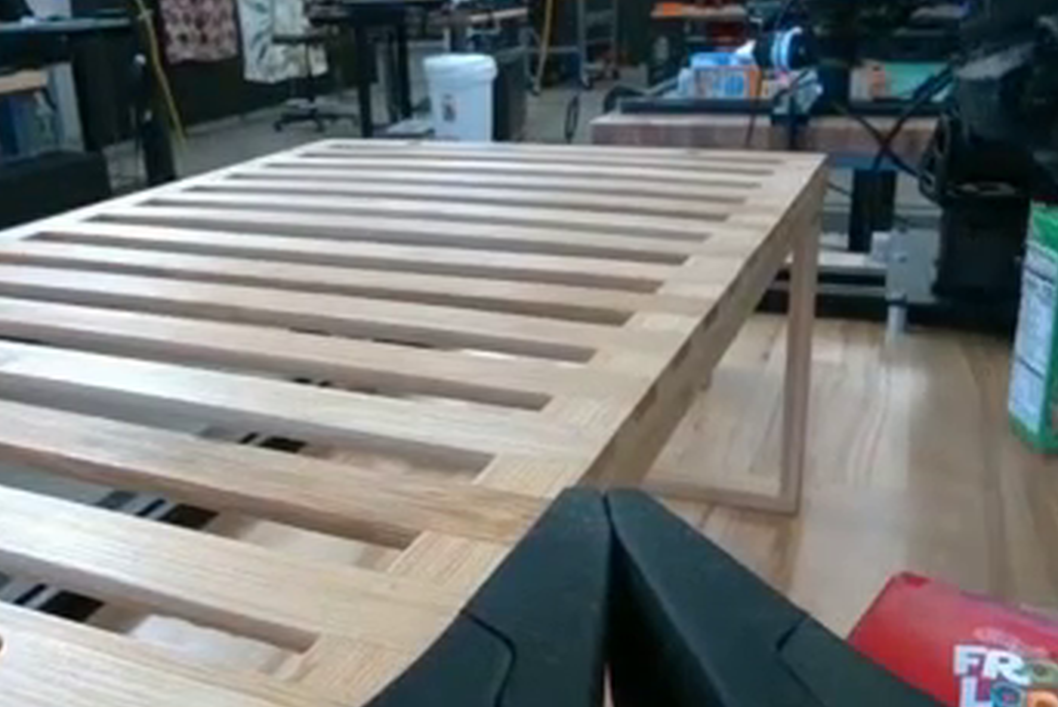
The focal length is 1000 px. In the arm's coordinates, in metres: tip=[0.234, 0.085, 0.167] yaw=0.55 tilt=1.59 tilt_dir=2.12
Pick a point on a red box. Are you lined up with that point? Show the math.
Red box: at (1031, 677)
Spot straight below the gripper: (618, 662)
Gap right in the image ~ 0.077 m
Gap up in the image ~ 0.053 m
Image right, in the arm's axes = (cos(yaw), sin(yaw)) = (cos(0.55), sin(0.55)) = (0.853, 0.523)
Image up, in the arm's axes = (-sin(yaw), cos(yaw)) = (-0.523, 0.853)
Move = gap right * image right + gap up * image up = 0.077 * (0.853, 0.523) + 0.053 * (-0.523, 0.853) = (0.038, 0.085) m
New position = tip + move = (0.234, 0.085) + (0.038, 0.085) = (0.272, 0.170) m
Distance to move = sqrt(0.038**2 + 0.085**2) = 0.093 m
Lined up (within 0.02 m)? 0.093 >= 0.02, so no
